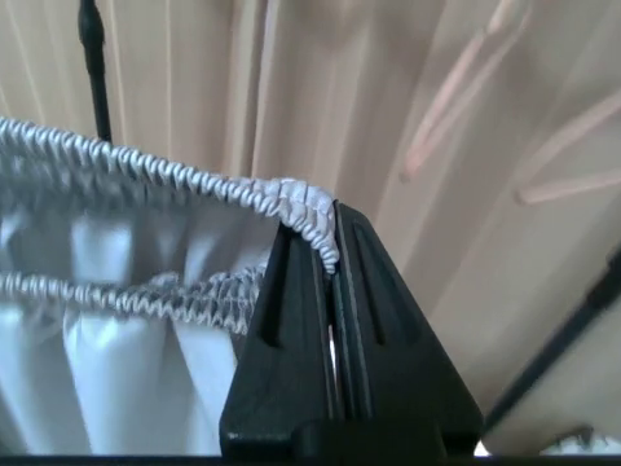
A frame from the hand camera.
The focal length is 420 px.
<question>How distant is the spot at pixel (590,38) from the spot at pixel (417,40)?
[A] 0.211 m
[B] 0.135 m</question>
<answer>[A] 0.211 m</answer>
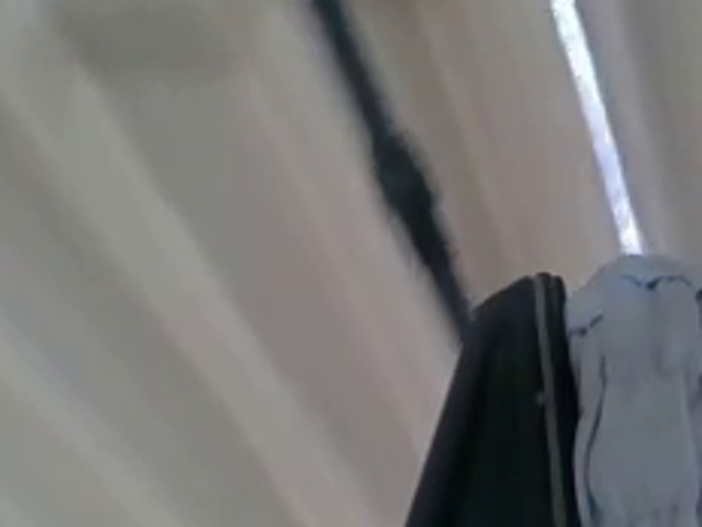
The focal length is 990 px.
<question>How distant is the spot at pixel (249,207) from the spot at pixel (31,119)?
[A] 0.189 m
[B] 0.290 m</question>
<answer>[A] 0.189 m</answer>
